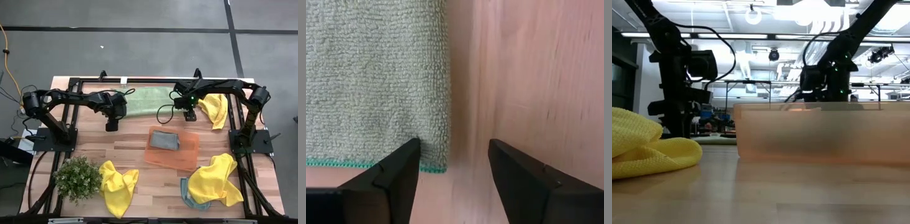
Input: What's the straight-line gap from fingertip to the pale green towel at <341, 81>?
Output: 2.8 inches
